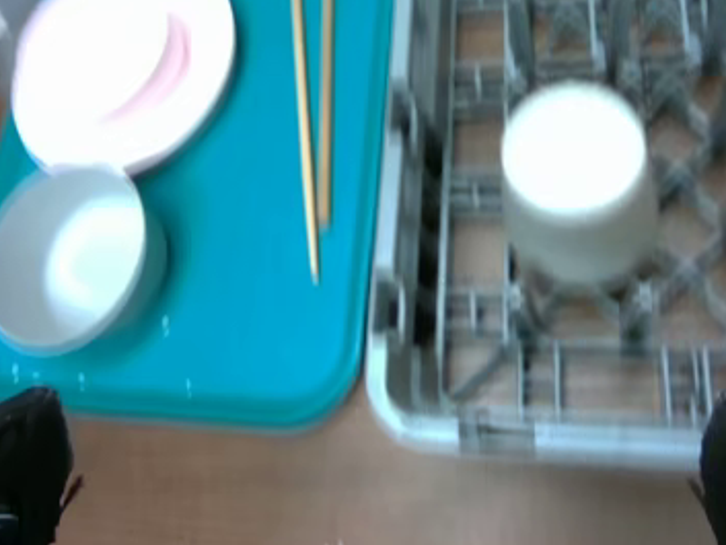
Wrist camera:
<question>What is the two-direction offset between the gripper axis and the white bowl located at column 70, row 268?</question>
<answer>left: 21.6 cm; down: 17.3 cm</answer>
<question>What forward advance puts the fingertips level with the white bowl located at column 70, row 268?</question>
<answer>31.6 cm</answer>
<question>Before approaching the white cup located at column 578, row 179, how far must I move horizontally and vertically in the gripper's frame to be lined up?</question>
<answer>right: 7.4 cm; down: 3.4 cm</answer>
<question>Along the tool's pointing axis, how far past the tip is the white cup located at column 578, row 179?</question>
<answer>16.0 cm</answer>
